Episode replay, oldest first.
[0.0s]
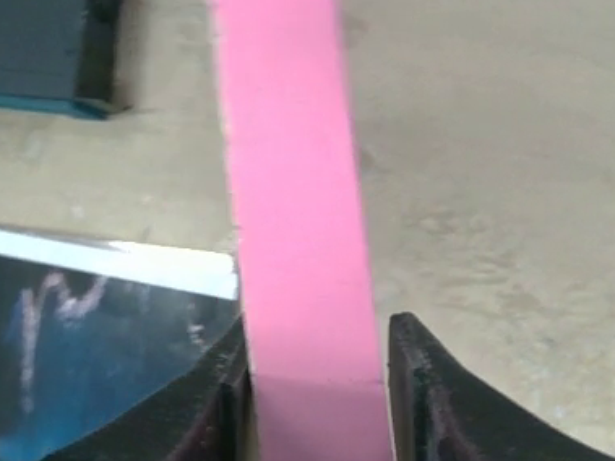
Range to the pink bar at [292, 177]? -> Approx. 11.6 cm
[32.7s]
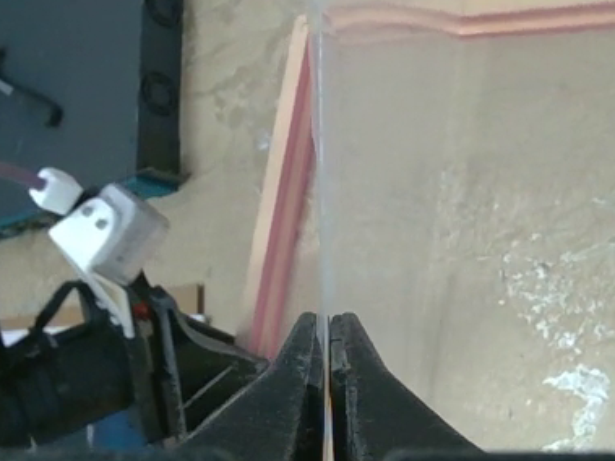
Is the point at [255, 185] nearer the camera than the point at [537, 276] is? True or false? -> False
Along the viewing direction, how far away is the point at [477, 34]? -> Approx. 42.6 cm
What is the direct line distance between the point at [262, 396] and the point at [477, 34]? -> Approx. 37.5 cm
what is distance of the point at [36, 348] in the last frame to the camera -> Approx. 37.6 cm
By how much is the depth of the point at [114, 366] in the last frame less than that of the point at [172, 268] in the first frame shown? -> 8.3 cm
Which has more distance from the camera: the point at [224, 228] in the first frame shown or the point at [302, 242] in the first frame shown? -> The point at [224, 228] in the first frame shown
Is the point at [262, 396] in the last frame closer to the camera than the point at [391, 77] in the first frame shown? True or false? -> True
